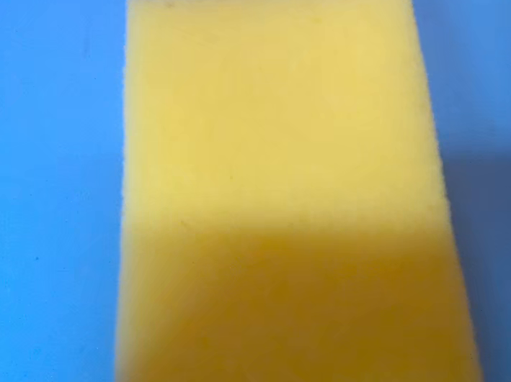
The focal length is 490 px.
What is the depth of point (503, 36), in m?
0.15
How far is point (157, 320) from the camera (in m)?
0.10
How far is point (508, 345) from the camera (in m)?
0.12
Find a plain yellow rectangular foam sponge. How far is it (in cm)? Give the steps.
Pixel: (298, 336)
Endpoints: (122, 234), (445, 196)
Span in the image = sqrt((445 - 122)^2 + (234 - 196)^2) = 325 px
Real span ≈ 6.8 cm
Depth = focal length * real span / span in the image = 490 * 6.8 / 325 = 10.3 cm
